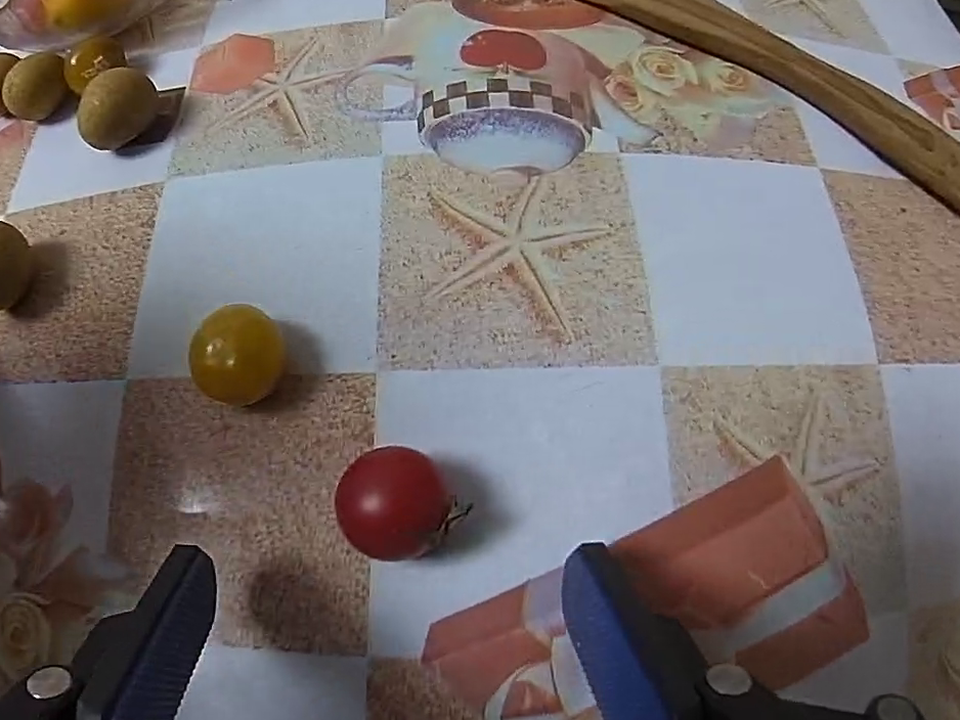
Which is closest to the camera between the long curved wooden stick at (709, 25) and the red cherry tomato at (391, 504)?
The red cherry tomato
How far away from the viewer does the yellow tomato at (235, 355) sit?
13.2 cm
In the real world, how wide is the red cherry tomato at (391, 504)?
2.3 cm
